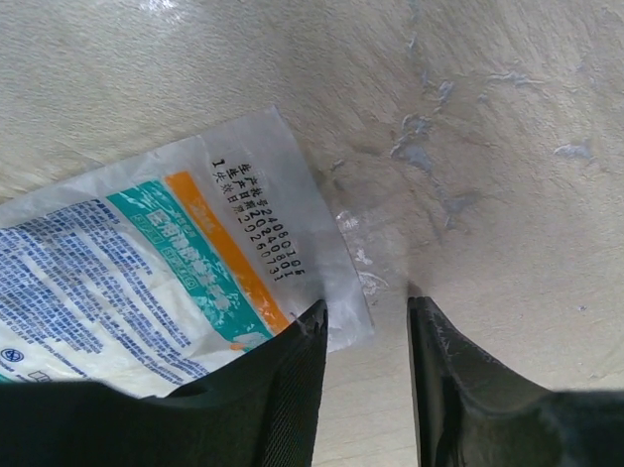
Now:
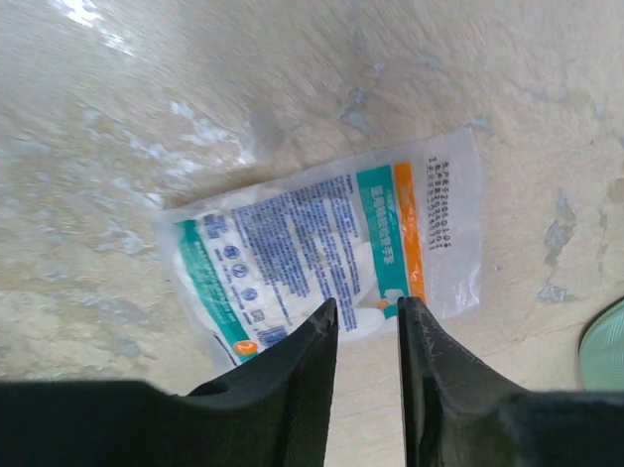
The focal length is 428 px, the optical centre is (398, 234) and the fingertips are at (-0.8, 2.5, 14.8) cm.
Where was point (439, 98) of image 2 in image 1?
[525, 122]
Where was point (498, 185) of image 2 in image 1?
[592, 221]
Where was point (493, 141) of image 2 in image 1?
[591, 170]
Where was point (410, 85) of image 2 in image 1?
[486, 108]
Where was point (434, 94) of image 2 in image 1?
[517, 117]
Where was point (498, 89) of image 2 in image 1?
[605, 106]
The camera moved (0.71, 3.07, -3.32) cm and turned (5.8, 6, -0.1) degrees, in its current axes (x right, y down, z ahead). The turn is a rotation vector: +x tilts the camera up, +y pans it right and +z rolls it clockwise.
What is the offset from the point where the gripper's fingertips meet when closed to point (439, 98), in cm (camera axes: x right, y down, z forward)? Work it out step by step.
In image 1: (525, 122)
Lens distortion: small
With the camera's turn undone = (525, 122) rotated by (-5.8, -6, 0.1) degrees = (476, 170)
Parallax in y = 170 - 98 = 72 px
Pixels from centre = 170 - 234 = -64 px
Depth = (focal length * move down - pixels from centre * move ahead) / parallax = (428 * 3.07 - (-64) * (-3.32)) / 72 = (1313.96 - 212.48) / 72 = 1101.48 / 72 = 15.3 cm
Right of the camera = (x - centre x) * depth / focal length = (439 - 398) * 15.3 / 428 = 1.5 cm
Down from the camera = (y - centre y) * depth / focal length = (98 - 234) * 15.3 / 428 = -4.9 cm
From the fingertips = (right, down, depth) - fingertips = (1.5, -4.9, 15.3) - (-0.8, 2.5, 14.8) = (2.3, -7.4, 0.5) cm
Between the fingers? no
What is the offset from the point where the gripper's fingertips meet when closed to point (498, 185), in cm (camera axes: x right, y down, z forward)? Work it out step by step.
In image 1: (592, 221)
Lens distortion: small
With the camera's turn undone = (592, 221) rotated by (-5.8, -6, 0.1) degrees = (541, 264)
Parallax in y = 264 - 185 = 79 px
Pixels from centre = 264 - 234 = 30 px
Depth = (focal length * move down - pixels from centre * move ahead) / parallax = (428 * 3.07 - 30 * (-3.32)) / 79 = (1313.96 - (-99.6)) / 79 = 1413.56 / 79 = 17.9 cm
Right of the camera = (x - centre x) * depth / focal length = (498 - 398) * 17.9 / 428 = 4.2 cm
Down from the camera = (y - centre y) * depth / focal length = (185 - 234) * 17.9 / 428 = -2.0 cm
From the fingertips = (right, down, depth) - fingertips = (4.2, -2.0, 17.9) - (-0.8, 2.5, 14.8) = (5.0, -4.5, 3.1) cm
Between the fingers? no
